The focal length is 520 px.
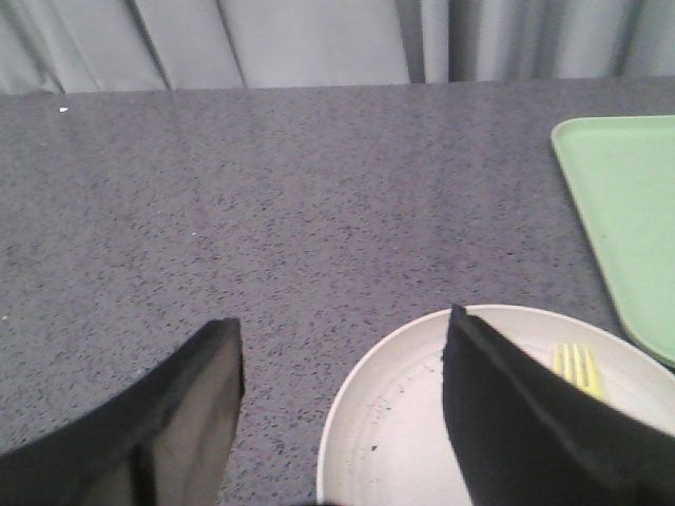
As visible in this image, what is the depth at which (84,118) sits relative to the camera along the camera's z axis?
58.3 centimetres

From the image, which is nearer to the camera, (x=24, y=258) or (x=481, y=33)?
(x=24, y=258)

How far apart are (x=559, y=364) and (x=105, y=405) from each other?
0.277 meters

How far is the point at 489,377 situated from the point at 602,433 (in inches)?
0.96

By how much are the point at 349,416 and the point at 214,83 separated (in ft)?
1.466

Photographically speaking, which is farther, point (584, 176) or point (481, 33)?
point (481, 33)

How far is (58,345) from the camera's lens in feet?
1.150

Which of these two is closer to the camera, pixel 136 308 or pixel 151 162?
pixel 136 308

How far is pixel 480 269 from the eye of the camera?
0.367 m

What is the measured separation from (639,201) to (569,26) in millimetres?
234

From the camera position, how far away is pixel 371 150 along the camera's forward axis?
0.489m

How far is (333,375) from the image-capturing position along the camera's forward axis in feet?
1.040

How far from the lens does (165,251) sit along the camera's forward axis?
40.9 cm

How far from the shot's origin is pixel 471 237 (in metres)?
0.392

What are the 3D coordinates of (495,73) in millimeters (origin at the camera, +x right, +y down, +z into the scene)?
(174, -173, 576)

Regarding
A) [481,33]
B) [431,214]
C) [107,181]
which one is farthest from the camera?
[481,33]

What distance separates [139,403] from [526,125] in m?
0.484

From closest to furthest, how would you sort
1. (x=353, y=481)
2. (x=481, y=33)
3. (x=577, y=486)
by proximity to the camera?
(x=577, y=486) → (x=353, y=481) → (x=481, y=33)

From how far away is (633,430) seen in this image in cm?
7.1

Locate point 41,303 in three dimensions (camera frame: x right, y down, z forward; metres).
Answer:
(-0.217, 0.054, 0.381)

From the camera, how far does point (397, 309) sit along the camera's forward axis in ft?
1.145

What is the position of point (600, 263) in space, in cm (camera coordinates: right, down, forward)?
(17.4, 2.2, 34.6)

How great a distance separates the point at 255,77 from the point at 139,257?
0.279 m
